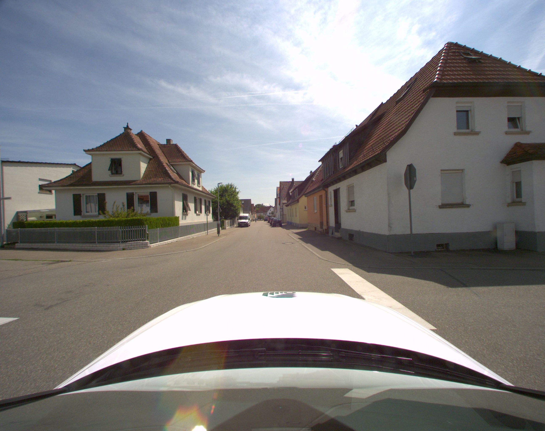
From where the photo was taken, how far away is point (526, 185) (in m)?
7.51

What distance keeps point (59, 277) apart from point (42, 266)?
3.06 meters

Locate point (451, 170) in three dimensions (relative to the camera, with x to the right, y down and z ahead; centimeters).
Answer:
(692, -172, 807)

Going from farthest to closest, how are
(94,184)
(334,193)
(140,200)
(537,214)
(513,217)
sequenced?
(140,200) > (94,184) > (334,193) > (513,217) > (537,214)

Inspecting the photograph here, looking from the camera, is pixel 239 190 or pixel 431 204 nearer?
pixel 431 204

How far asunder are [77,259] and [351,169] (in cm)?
1299

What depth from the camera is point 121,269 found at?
253 inches

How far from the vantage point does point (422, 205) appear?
7921 mm

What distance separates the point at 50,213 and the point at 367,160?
28187 millimetres

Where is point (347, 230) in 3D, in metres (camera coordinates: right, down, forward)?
(4.08, 0.90, 11.67)

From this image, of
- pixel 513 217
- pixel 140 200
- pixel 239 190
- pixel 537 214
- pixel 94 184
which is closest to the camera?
pixel 537 214

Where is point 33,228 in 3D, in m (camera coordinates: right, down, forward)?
(-15.17, 0.85, 12.77)

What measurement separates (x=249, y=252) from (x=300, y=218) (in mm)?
19723

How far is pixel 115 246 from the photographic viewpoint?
10.6m

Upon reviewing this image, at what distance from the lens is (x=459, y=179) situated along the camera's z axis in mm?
8099

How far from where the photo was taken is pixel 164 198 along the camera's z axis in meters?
16.3

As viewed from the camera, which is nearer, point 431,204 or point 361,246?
point 431,204

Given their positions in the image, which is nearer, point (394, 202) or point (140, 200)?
point (394, 202)

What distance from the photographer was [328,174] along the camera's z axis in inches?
640

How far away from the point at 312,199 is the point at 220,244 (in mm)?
10524

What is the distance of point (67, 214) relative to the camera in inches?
627

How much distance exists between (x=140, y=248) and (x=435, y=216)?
14015 mm

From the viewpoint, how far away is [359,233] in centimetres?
1025
